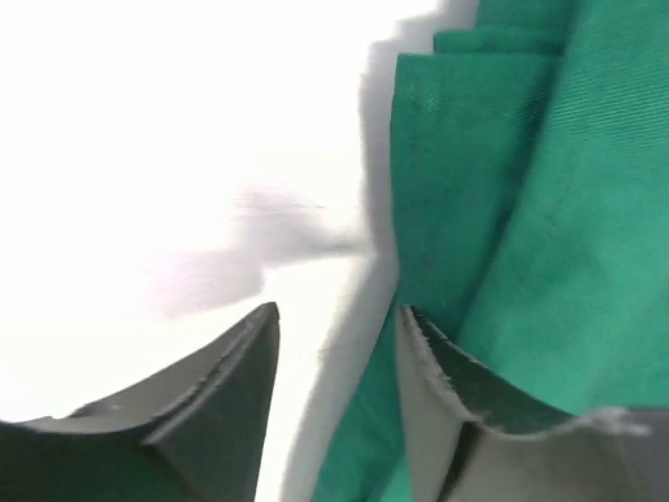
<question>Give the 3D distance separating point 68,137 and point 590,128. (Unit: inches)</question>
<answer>4.6 in</answer>
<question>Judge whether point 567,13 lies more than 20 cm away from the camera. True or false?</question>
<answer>False</answer>
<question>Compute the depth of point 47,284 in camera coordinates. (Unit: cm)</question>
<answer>12.3 cm</answer>
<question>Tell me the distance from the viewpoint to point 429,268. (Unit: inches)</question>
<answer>5.7 in</answer>
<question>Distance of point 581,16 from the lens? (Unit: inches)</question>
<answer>4.3 in</answer>
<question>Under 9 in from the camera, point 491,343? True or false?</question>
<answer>True</answer>
